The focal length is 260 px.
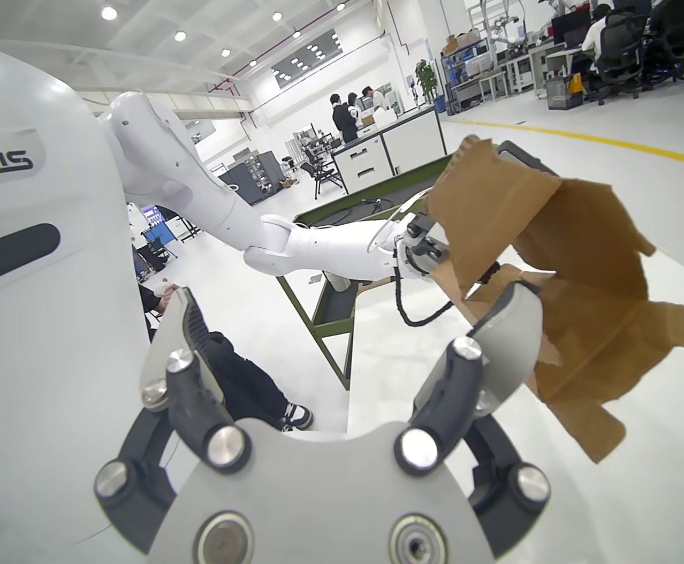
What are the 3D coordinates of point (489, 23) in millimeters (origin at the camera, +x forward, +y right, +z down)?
(4074, 2666, -4631)

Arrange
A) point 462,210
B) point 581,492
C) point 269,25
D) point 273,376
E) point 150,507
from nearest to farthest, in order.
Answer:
point 150,507 < point 462,210 < point 581,492 < point 273,376 < point 269,25

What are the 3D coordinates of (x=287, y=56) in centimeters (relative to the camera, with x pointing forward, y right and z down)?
(513.7, -120.1, -491.7)

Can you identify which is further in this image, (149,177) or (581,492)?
(149,177)

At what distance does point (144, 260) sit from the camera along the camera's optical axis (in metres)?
3.561

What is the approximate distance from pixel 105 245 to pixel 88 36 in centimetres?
549.5

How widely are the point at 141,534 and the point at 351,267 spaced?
35.8 centimetres

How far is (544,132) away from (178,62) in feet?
19.974

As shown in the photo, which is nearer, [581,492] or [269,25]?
[581,492]

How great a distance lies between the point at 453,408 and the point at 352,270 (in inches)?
13.16

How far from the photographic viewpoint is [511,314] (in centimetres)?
8.1

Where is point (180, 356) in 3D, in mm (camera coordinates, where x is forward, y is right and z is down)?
(80, -52, 24)

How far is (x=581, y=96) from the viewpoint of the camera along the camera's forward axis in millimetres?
2890

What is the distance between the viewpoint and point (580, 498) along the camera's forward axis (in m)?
0.249

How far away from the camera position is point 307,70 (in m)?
5.263

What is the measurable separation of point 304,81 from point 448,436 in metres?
6.689

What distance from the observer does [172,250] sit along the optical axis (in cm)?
394.9

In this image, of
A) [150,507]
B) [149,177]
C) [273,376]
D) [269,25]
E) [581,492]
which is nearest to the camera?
[150,507]

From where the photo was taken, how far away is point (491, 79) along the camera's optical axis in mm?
4290

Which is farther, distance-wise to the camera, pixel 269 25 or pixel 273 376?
pixel 269 25

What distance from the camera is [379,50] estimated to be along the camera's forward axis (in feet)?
15.840

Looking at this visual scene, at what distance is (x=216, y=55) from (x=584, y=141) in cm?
629.6

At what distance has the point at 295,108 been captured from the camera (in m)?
5.266
